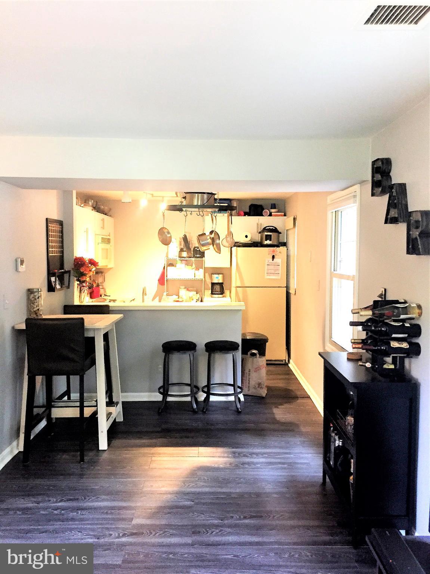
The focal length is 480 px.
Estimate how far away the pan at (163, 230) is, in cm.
561.7
